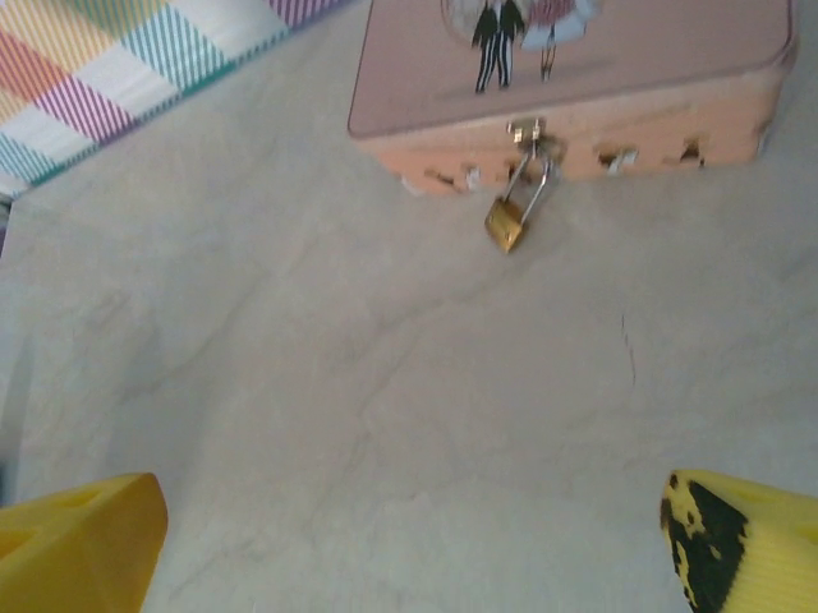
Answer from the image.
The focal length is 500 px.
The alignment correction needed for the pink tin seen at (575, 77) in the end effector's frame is 89 mm right and 66 mm up.
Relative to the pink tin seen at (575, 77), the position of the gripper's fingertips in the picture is lower.
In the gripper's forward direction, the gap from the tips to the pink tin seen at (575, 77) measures 224 mm.
